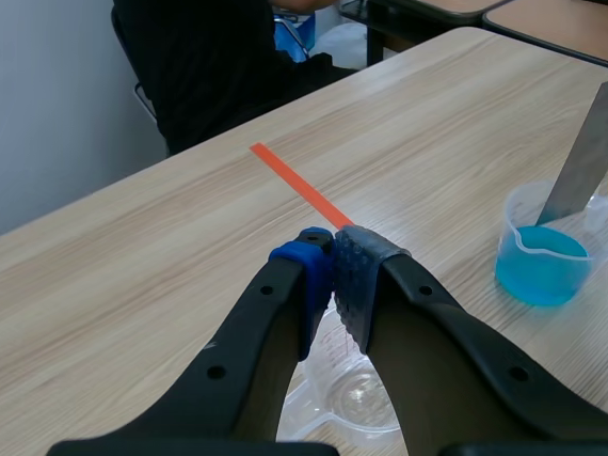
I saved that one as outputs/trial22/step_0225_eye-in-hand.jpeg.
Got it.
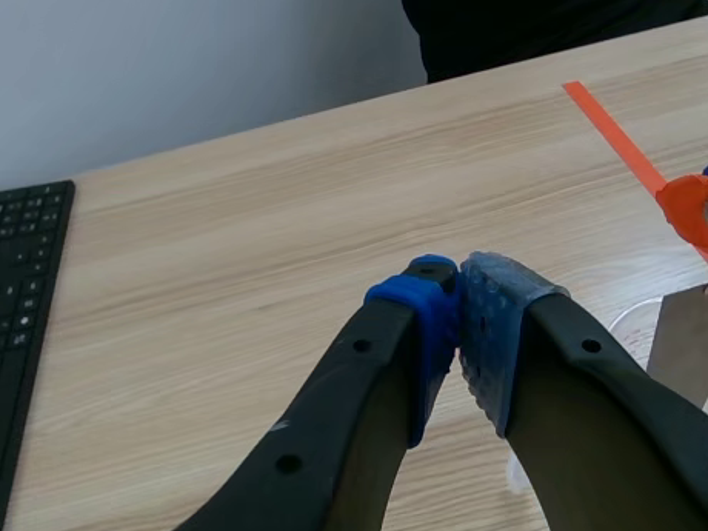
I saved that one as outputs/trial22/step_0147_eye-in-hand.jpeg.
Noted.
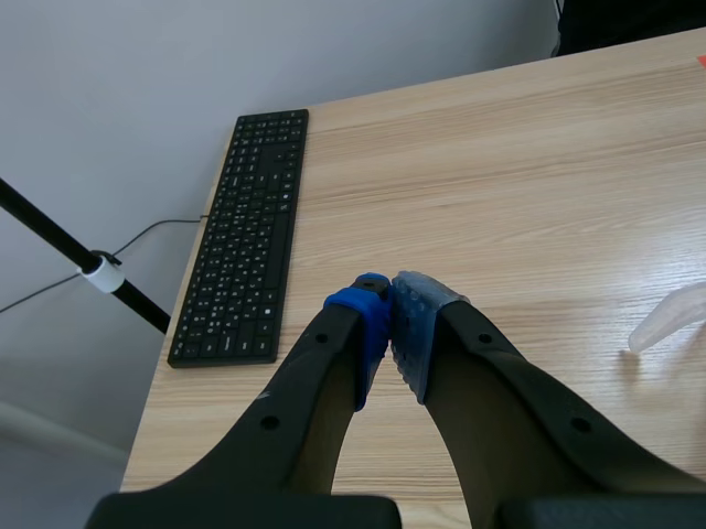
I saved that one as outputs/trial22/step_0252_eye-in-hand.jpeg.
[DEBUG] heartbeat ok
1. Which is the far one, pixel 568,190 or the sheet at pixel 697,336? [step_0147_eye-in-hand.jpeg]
pixel 568,190
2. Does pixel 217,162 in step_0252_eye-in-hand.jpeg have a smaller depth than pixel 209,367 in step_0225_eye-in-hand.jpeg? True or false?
false
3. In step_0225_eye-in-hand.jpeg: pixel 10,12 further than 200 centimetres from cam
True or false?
false
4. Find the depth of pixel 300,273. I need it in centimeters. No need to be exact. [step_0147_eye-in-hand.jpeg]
50 centimetres
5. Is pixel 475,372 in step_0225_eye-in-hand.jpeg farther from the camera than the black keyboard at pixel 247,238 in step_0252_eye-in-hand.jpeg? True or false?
false
